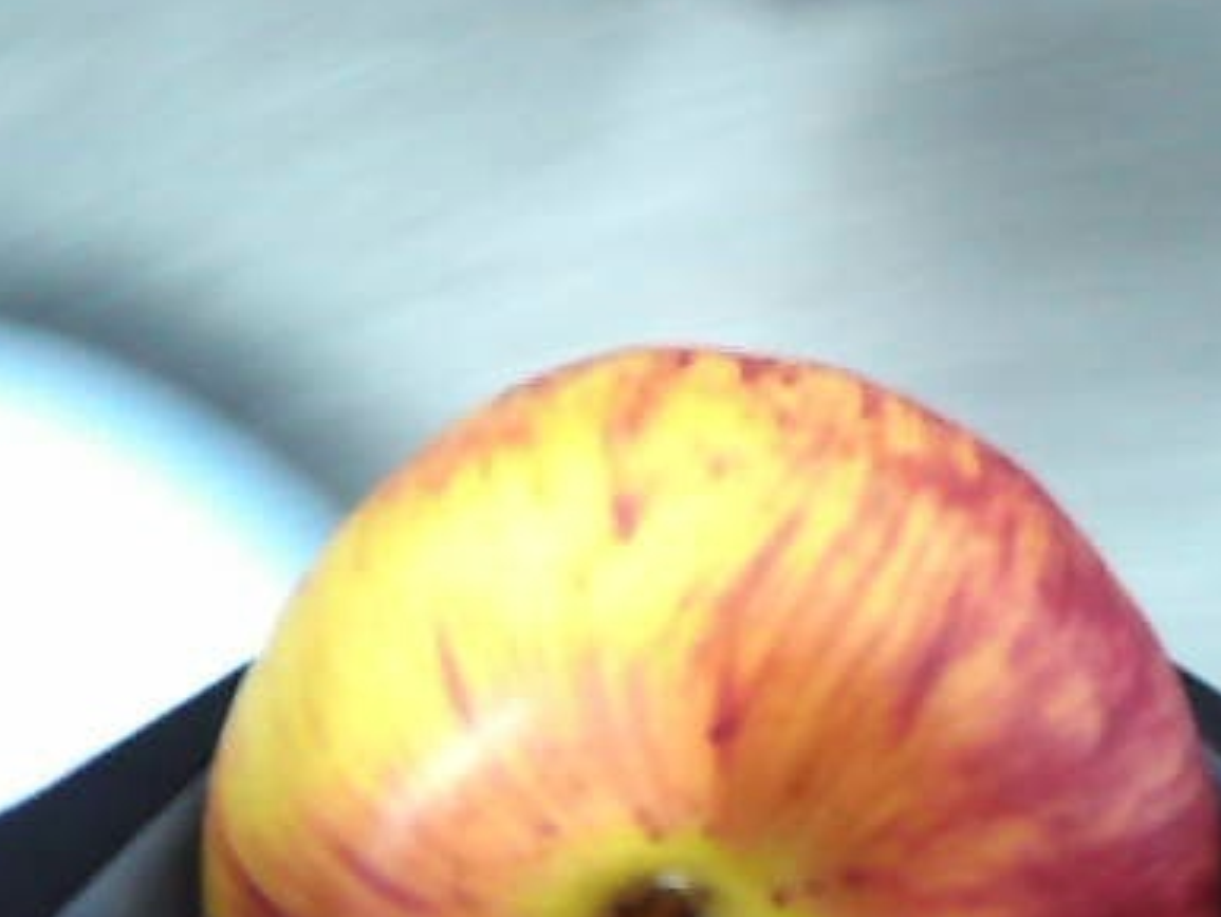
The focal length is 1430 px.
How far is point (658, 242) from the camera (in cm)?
23.2
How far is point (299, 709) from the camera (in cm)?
8.8
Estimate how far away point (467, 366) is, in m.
0.237
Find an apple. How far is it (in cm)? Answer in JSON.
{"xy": [705, 702], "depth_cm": 8.2}
